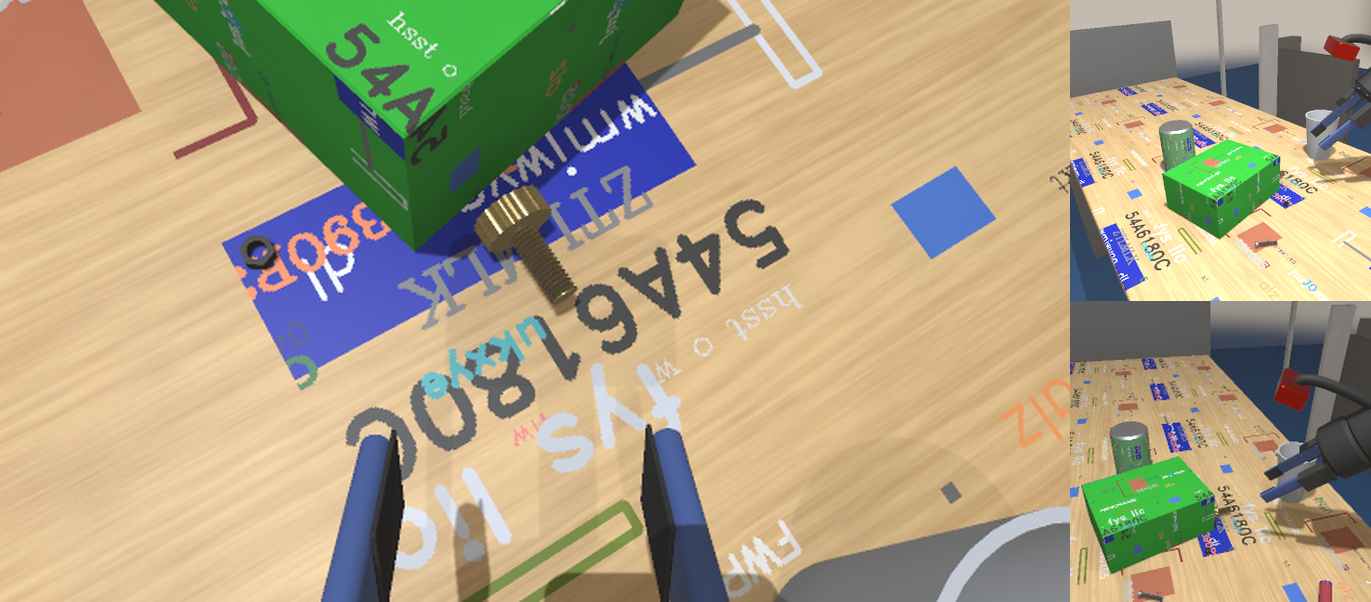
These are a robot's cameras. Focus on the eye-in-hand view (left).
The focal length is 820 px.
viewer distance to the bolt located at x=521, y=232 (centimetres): 26
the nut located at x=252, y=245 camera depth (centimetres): 26
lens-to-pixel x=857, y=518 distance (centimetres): 26
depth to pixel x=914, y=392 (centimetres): 27
